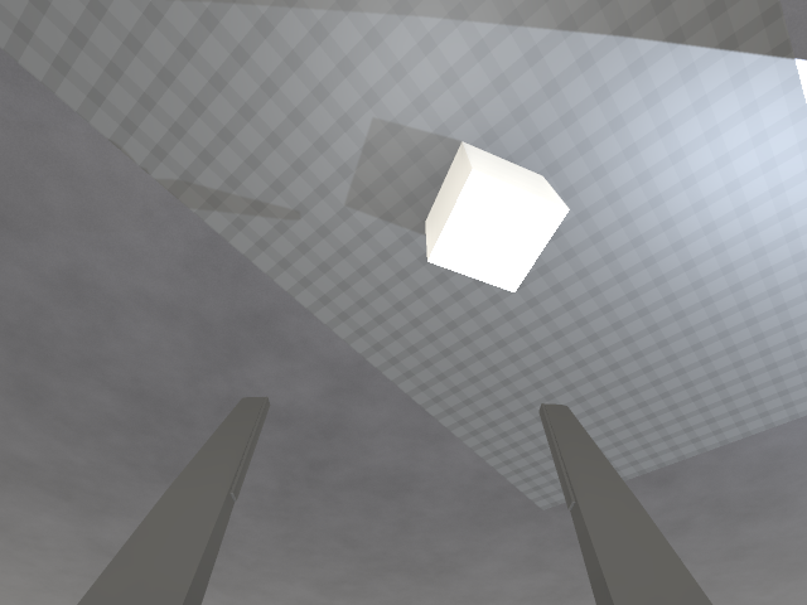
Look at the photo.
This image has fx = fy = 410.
Figure out whether the block lies left or right of the hand.
Answer: right
which way to nudge the arm for the surface at (805, 483), left or right
Answer: right
how far left or right do the fingers have to go to be in line with the surface at (716, 71)
(in cm)
Answer: right by 12 centimetres
The surface at (758, 330), relative to the gripper: left side or right side?
Answer: right
What is the forward (approach-axis) distance from the jaw tips to the surface at (716, 71)? (in cm)
Answer: 10 centimetres
